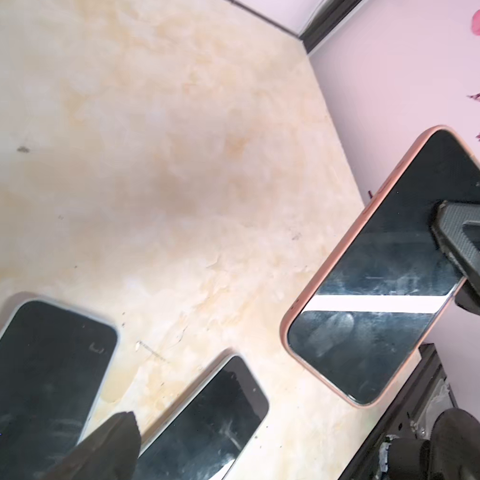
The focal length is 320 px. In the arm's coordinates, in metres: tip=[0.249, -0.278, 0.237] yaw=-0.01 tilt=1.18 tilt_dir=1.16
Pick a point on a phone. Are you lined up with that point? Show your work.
Phone: at (362, 315)
Going straight down, the gripper lands at: (75, 451)
Error right in the picture ≈ 0.073 m
Error up in the picture ≈ 0.058 m
Picture right, in the arm's axes = (cos(yaw), sin(yaw)) = (cos(-0.01), sin(-0.01)) = (1.000, -0.010)
Picture up, in the arm's axes = (-sin(yaw), cos(yaw)) = (0.010, 1.000)
Move = error right × picture right + error up × picture up = 0.073 × (1.000, -0.010) + 0.058 × (0.010, 1.000) = (0.074, 0.057) m
Goal = tip + move = (0.249, -0.278) + (0.074, 0.057) = (0.323, -0.221) m
Length of the move = √(0.074² + 0.057²) = 0.093 m
Lined up (within 0.02 m)? 0.093 ≥ 0.02, so no
